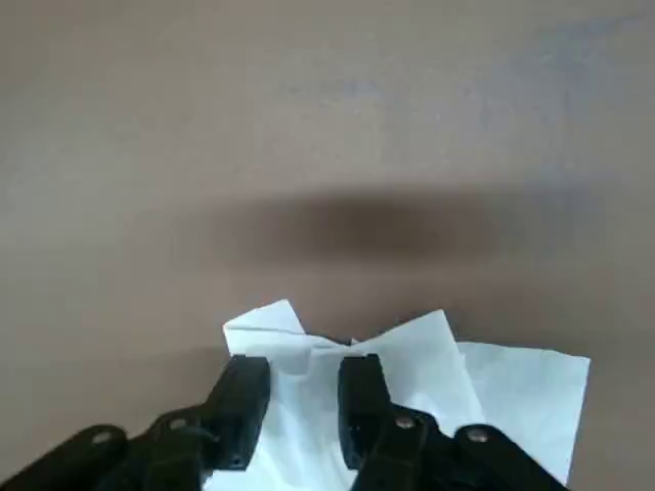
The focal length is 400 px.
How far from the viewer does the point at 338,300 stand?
176 millimetres

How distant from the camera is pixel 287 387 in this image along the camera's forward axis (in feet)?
0.573

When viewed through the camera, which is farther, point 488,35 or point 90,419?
point 90,419

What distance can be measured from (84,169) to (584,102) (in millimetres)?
214

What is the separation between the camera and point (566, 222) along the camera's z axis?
6.17 inches

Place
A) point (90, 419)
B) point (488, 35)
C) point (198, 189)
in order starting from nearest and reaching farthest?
point (488, 35), point (198, 189), point (90, 419)

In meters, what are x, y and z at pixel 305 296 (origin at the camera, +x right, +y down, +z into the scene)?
(-0.011, 0.021, 0.178)

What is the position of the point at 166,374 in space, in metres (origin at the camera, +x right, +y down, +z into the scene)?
(-0.082, 0.062, 0.196)

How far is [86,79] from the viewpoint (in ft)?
0.573

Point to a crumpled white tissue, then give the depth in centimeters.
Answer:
(498,378), 17.1 centimeters

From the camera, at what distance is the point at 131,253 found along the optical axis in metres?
0.187

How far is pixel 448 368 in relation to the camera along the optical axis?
0.547 feet

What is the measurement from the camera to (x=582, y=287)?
0.160 metres

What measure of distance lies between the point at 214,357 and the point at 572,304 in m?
0.161

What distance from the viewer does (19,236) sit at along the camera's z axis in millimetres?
194

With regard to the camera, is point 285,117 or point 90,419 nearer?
point 285,117

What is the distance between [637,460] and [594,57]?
16.8 centimetres
